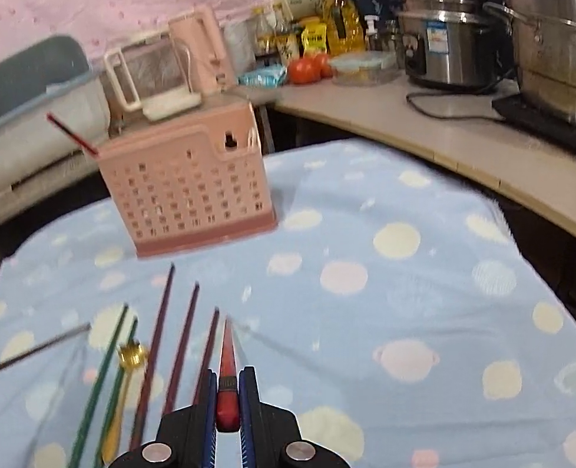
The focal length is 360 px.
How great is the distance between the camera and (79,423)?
0.796ft

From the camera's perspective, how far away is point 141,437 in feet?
0.753

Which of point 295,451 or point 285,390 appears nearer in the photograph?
point 295,451

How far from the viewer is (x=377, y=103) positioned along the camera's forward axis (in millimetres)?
732

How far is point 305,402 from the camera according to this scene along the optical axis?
245mm

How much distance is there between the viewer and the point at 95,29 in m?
0.835

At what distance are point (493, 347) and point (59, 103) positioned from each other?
86.3 centimetres

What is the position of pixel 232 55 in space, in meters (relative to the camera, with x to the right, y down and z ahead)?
(-0.162, -0.611, 1.123)

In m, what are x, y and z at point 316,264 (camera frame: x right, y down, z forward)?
(0.030, 0.031, 0.377)

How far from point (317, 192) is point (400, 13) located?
597 millimetres

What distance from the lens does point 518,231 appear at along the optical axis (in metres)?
0.437

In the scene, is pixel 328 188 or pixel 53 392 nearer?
pixel 53 392

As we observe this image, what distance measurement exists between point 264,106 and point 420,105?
37.1 cm

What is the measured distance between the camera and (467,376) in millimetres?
241

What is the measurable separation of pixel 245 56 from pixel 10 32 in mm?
757

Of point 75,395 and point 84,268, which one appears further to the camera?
point 84,268

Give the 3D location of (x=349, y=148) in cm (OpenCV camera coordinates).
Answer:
(11.2, -15.4, 63.6)

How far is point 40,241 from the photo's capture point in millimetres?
554

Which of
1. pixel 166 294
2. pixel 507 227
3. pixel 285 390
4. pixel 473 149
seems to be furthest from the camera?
pixel 473 149

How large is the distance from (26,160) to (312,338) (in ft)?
2.506

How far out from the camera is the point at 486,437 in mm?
197

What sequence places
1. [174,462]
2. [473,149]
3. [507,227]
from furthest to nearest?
[473,149], [507,227], [174,462]

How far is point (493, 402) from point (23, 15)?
124.0cm
